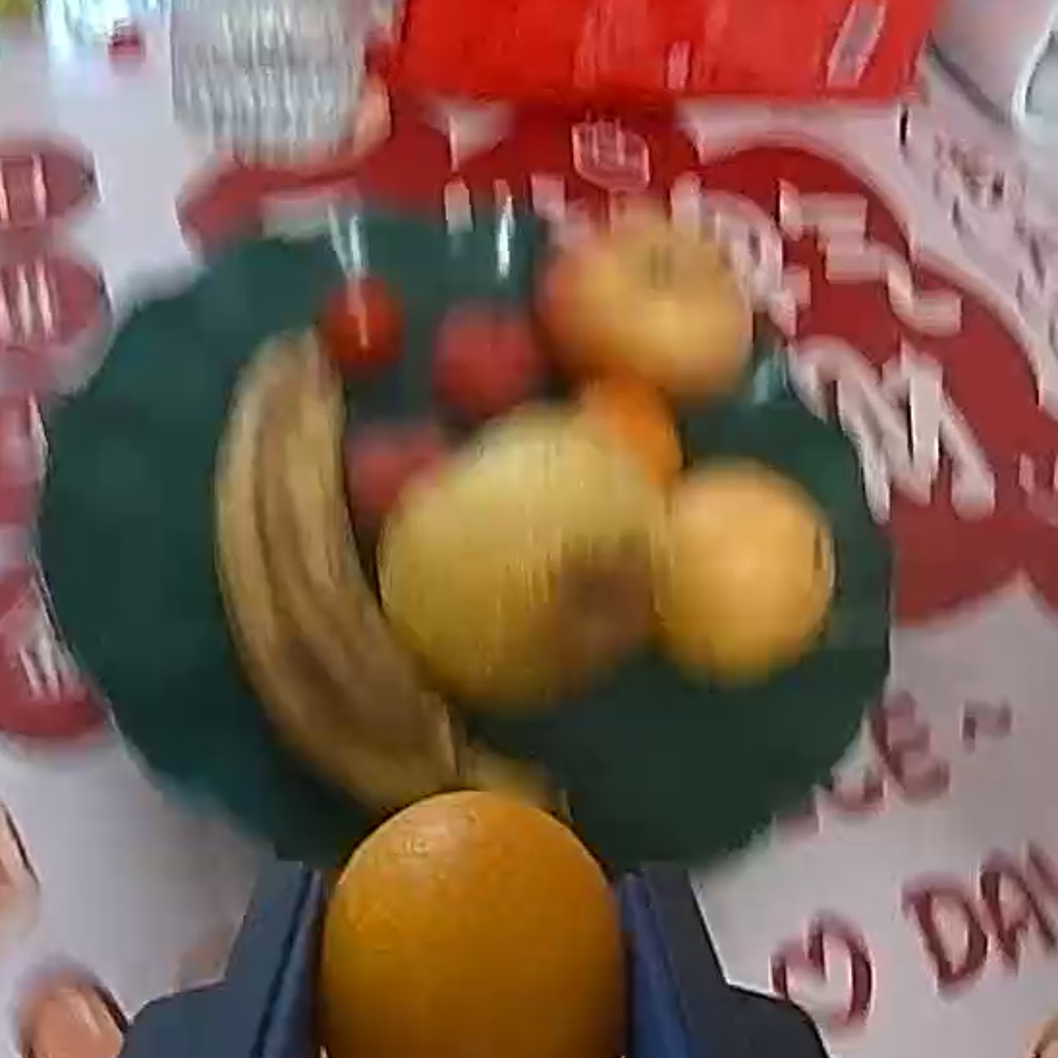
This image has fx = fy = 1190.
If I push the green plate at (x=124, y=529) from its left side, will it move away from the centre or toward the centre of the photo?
Toward the centre.
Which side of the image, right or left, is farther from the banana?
Right.
